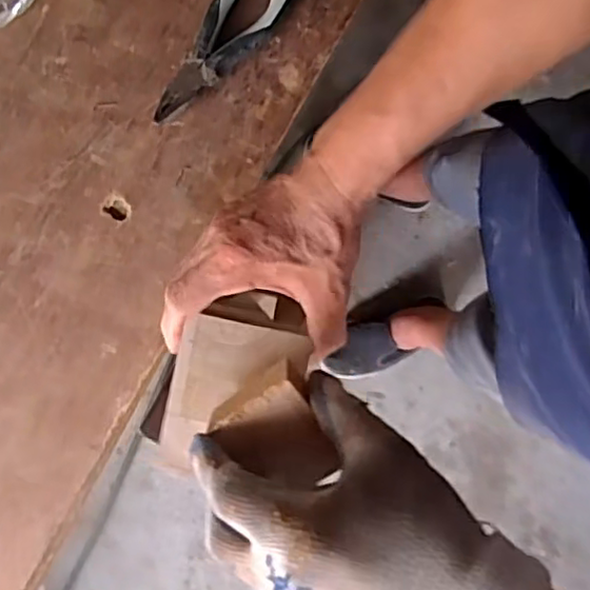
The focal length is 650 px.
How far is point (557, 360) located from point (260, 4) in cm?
41.5

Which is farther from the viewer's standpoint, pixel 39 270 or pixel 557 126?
pixel 557 126

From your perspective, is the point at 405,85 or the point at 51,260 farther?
the point at 51,260

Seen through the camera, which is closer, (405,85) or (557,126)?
(405,85)

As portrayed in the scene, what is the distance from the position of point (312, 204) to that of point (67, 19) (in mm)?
324

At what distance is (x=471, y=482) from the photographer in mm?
1323

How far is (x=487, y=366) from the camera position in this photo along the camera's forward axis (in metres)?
0.806

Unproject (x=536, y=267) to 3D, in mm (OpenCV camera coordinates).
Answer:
(226, -35, 666)

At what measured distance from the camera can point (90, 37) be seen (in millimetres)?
549

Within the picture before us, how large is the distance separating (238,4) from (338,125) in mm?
236

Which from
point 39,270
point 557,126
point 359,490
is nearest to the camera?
point 359,490

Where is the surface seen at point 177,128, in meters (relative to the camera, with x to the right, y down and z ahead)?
(-0.106, -0.151, 0.564)

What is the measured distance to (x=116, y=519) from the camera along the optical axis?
4.252 ft

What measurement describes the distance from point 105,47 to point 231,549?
41.7 centimetres

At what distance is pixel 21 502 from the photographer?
0.560 m

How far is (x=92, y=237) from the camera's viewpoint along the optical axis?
560 mm

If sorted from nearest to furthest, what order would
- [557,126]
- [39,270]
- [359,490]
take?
[359,490]
[39,270]
[557,126]

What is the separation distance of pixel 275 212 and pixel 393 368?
38.00 inches

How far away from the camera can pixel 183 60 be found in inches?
21.41

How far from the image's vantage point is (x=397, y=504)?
34.2 centimetres

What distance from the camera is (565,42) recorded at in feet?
1.179

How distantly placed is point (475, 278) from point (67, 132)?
94.2 cm

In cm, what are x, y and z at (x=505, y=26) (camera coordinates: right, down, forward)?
(11.5, -14.8, 35.2)
